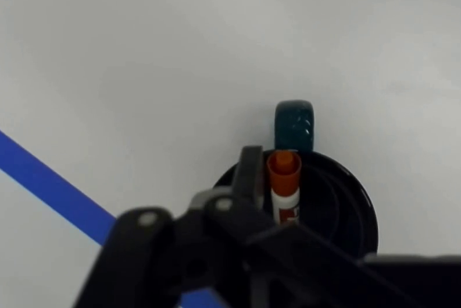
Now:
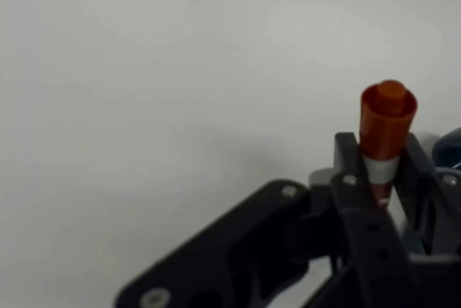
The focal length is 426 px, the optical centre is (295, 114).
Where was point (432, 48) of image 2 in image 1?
[312, 47]
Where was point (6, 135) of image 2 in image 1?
[20, 6]
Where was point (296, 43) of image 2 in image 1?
[212, 11]
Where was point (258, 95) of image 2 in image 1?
[174, 36]
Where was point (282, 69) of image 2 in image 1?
[196, 24]
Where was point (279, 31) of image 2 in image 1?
out of view
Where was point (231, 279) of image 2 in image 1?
on the gripper
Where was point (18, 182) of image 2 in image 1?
[15, 35]
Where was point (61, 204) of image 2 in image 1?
[32, 57]
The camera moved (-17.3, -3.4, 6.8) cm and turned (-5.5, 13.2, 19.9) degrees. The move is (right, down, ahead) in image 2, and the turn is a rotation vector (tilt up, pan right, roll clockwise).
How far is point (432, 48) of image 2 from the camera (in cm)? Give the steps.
In image 1: (312, 47)
Lens distortion: small
Without the rotation = (312, 47) rotated by (5.5, -13.2, -19.9) degrees = (182, 18)
Disparity in x = 182 - 432 = -250 px
Pixels from centre = 182 - 295 = -113 px
Depth = (focal length * move right - pixels from centre * move ahead) / disparity = (426 * (-17.3) - (-113) * 6.8) / (-250) = (-7369.8 - (-768.4)) / (-250) = -6601.4 / (-250) = 26.4 cm
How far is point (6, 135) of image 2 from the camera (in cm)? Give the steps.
In image 1: (20, 6)
Lens distortion: small
Without the rotation = (20, 6) rotated by (5.5, -13.2, -19.9) degrees = (-190, 79)
Disparity in x = -190 - 6 = -196 px
Pixels from centre = -190 - 295 = -485 px
Depth = (focal length * move right - pixels from centre * move ahead) / disparity = (426 * (-17.3) - (-485) * 6.8) / (-196) = (-7369.8 - (-3298)) / (-196) = -4071.8 / (-196) = 20.8 cm
